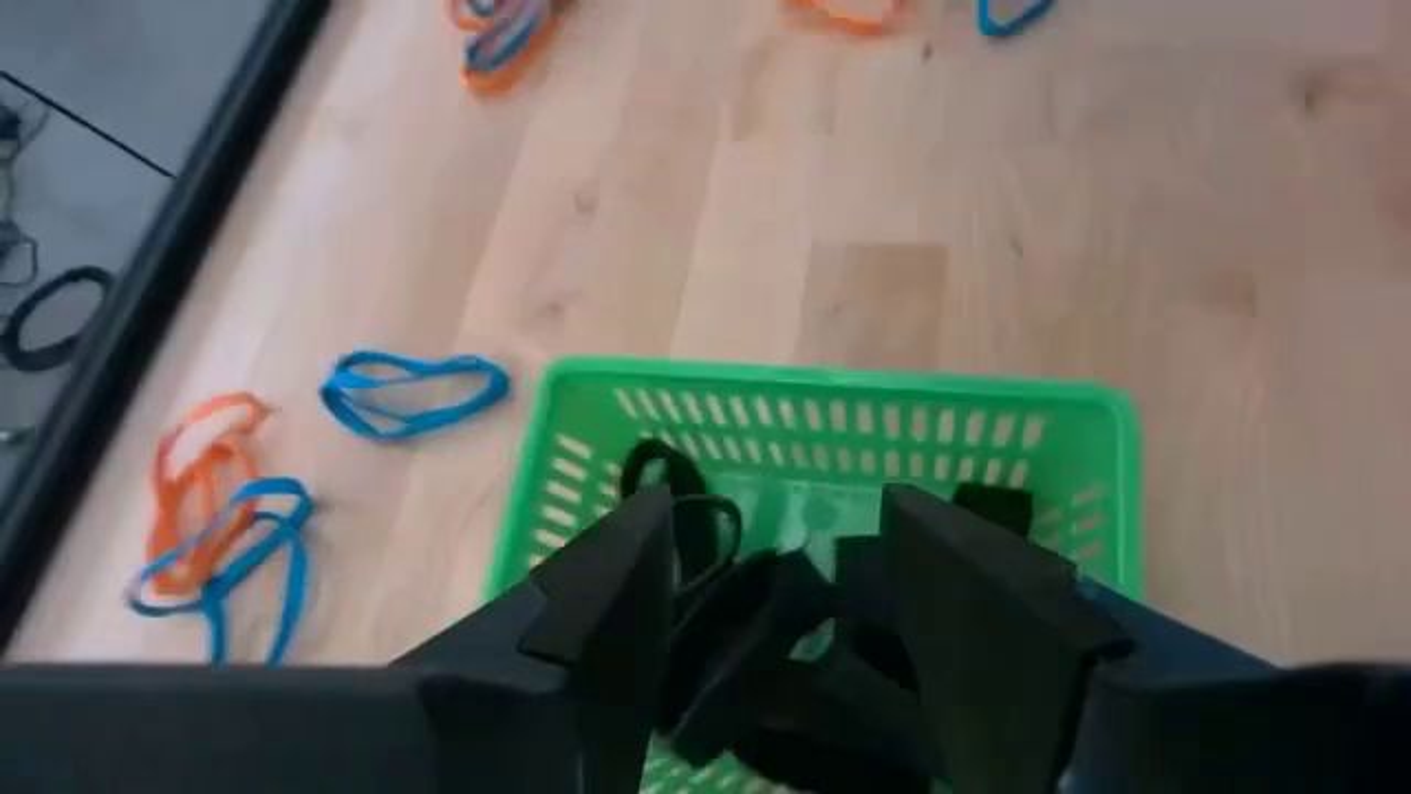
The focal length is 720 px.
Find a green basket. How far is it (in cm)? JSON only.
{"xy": [796, 433], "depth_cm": 20.5}
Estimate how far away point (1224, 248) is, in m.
0.227
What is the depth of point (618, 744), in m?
0.073
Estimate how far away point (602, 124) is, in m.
0.316
